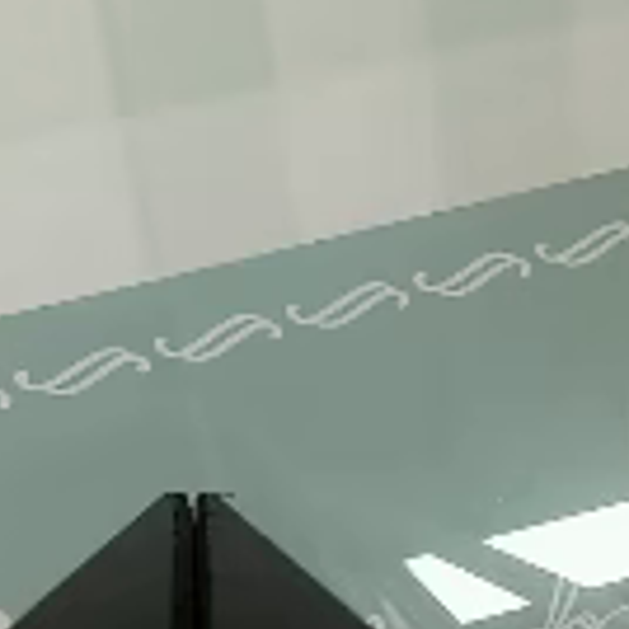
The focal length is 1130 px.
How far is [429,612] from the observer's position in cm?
32.9

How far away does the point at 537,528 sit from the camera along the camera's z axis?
0.33m

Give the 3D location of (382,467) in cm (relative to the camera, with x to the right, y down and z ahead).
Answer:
(1.9, 4.2, 31.2)

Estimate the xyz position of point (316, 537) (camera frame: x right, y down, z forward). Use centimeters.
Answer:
(0.1, 6.2, 31.0)

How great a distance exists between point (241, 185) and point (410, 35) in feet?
0.18

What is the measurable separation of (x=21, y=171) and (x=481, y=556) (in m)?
0.17

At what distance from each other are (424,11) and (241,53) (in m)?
0.05

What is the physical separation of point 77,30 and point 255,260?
7.1 centimetres

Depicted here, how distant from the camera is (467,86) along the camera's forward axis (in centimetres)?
29.4

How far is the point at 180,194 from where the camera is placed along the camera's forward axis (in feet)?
0.90

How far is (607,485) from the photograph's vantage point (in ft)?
1.11

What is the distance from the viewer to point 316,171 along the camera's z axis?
0.28 m

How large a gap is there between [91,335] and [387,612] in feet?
0.40

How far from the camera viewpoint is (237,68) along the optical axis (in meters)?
0.27

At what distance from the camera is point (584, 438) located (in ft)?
1.09

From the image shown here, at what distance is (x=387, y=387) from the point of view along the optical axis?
307mm

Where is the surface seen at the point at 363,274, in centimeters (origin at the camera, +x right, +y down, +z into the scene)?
(1.3, -1.0, 29.6)

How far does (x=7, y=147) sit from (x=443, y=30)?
11.2cm
